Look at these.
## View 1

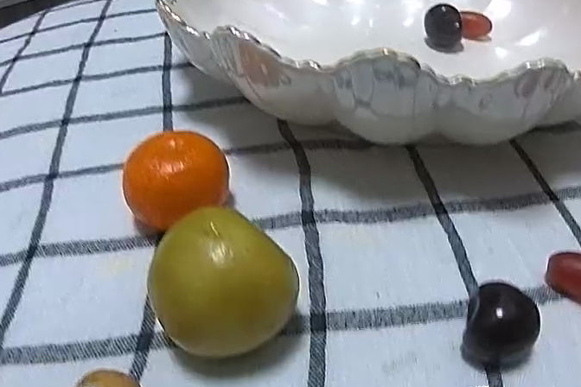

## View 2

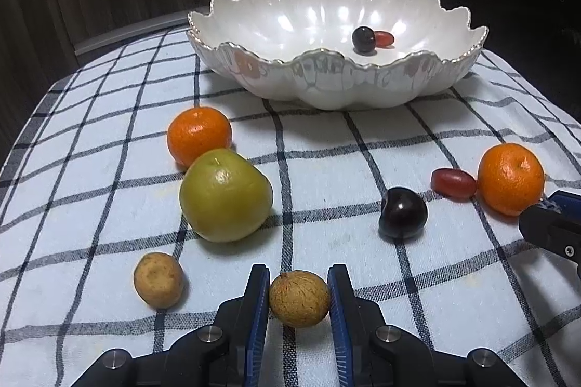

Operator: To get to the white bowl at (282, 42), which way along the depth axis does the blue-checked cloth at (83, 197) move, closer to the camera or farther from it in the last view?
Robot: farther
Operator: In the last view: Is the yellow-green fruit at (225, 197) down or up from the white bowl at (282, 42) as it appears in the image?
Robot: down
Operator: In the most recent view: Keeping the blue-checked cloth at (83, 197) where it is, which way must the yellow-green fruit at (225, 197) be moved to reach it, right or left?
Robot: left
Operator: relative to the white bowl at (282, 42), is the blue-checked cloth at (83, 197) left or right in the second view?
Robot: left
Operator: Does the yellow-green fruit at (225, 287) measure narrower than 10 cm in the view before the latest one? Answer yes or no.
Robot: yes
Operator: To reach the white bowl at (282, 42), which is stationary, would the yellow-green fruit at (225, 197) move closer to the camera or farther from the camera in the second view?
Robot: farther
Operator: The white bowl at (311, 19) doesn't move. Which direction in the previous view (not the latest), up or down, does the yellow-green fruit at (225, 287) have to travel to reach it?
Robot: up
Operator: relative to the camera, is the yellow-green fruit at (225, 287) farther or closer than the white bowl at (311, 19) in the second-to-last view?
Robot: closer
